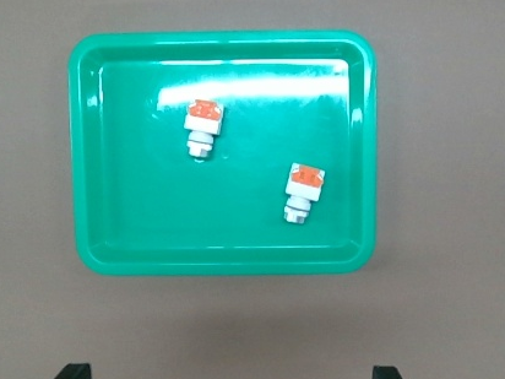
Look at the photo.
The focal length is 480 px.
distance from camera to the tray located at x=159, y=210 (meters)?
approximately 0.550 m
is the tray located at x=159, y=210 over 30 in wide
nope
